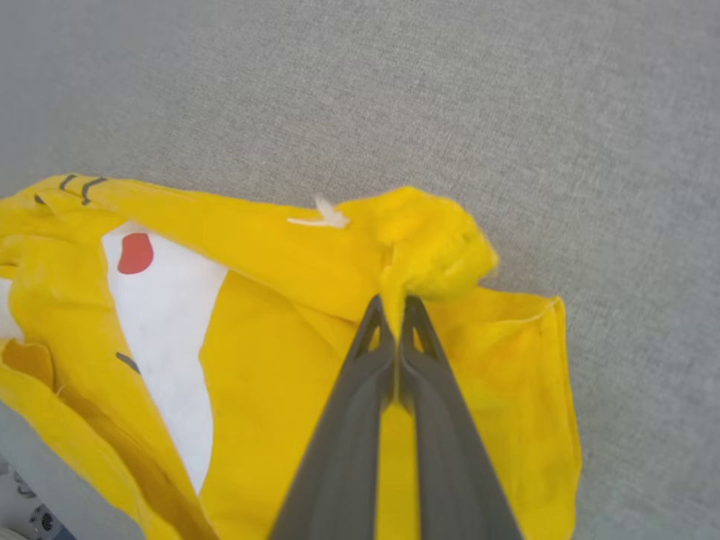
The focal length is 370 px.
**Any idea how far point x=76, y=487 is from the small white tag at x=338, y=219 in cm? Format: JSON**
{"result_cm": 22.9}

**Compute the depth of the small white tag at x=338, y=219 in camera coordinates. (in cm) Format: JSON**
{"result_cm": 14.3}

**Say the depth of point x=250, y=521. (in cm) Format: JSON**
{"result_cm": 14.7}

